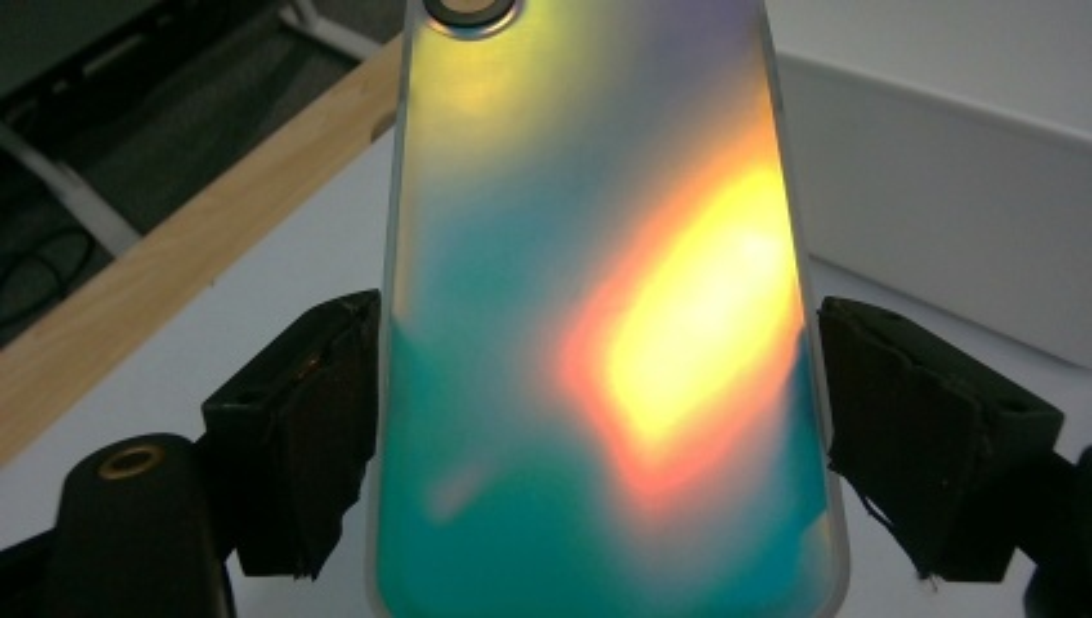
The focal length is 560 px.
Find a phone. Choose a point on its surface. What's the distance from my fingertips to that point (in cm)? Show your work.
Where the fingertips would meet: at (593, 346), depth ≈ 11.4 cm
Phone: at (609, 485), depth ≈ 8.4 cm
Ahead = object depth - fingertip depth = 8.4 - 11.4 = -3.0 cm
Right of the fingertips ≈ 0.0 cm
Down from the fingertips ≈ 1.9 cm
Distance = √(ahead² + right² + down²) = √((-3.0)² + 0.0² + 1.9²) = 3.6 cm
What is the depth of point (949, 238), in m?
0.192
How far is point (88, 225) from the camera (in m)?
1.259
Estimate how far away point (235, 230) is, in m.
0.337
